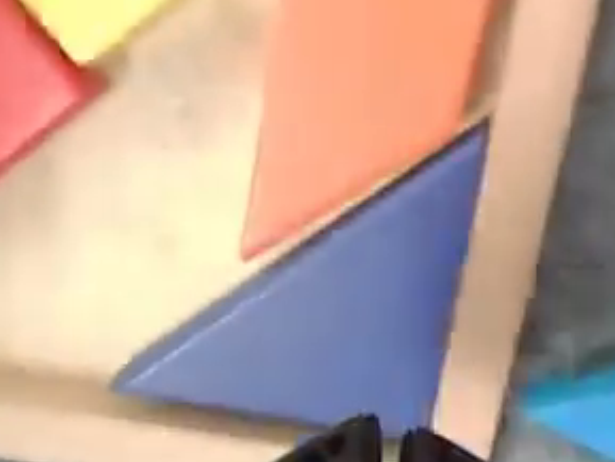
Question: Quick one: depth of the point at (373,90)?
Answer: 4.9 inches

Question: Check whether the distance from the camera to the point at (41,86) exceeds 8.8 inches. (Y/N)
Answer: N

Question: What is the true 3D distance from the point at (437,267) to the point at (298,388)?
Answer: 1.1 inches

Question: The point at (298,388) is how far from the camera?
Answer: 5.5 inches

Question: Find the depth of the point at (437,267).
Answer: 5.2 inches

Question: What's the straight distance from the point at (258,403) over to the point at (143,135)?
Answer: 1.6 inches

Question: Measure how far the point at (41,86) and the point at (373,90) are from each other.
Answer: 1.7 inches

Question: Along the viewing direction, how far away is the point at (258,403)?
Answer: 5.6 inches

